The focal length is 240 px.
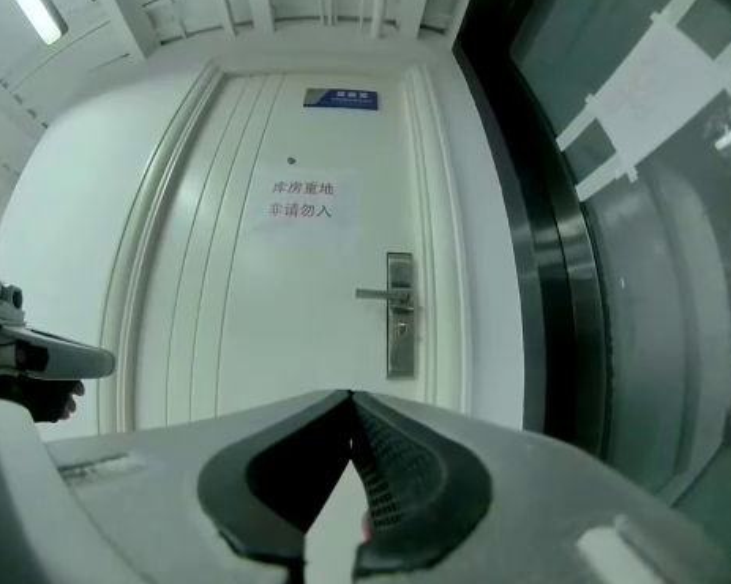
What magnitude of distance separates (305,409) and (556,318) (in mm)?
687

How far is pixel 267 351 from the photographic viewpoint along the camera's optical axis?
576 mm

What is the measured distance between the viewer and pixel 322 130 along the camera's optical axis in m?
0.69

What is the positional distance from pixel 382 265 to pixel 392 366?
26.1cm

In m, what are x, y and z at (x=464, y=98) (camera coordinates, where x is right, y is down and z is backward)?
(0.418, -0.770, -0.744)

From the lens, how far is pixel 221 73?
0.67m

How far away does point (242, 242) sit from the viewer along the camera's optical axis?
1.999 feet

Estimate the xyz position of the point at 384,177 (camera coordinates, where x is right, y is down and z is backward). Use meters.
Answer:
(0.061, -0.349, -0.675)

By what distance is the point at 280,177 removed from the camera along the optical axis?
2.125ft

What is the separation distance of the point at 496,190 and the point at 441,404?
2.133ft

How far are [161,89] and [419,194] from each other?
4.079 ft

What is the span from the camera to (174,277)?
0.58 meters

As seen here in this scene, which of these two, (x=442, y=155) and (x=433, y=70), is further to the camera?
(x=433, y=70)

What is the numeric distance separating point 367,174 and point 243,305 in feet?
1.72

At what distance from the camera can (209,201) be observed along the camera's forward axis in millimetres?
618

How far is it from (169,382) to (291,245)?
1.731 feet

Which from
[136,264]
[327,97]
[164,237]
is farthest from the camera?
[327,97]

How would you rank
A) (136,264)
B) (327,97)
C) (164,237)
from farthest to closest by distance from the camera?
(327,97) > (164,237) > (136,264)

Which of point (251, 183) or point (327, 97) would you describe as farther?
point (327, 97)

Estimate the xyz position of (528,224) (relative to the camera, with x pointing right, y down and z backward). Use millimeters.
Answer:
(455, -176, -575)

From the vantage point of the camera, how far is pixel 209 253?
1.957 feet

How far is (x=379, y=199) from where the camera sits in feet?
2.17
